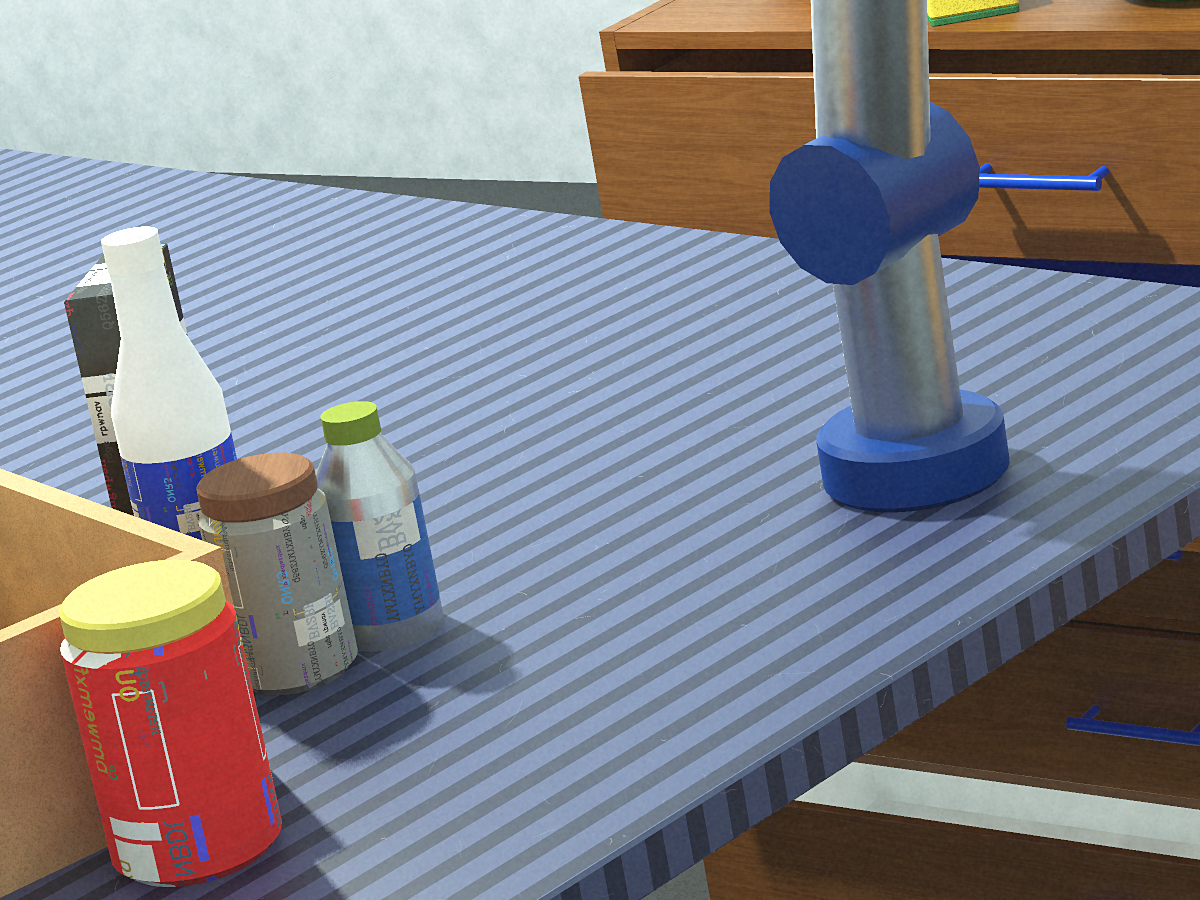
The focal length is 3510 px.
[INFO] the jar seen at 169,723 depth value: 1.60 metres.
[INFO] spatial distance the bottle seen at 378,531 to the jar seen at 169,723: 0.26 metres.
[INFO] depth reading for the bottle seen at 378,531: 1.83 metres.
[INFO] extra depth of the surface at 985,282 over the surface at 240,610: 0.45 metres.
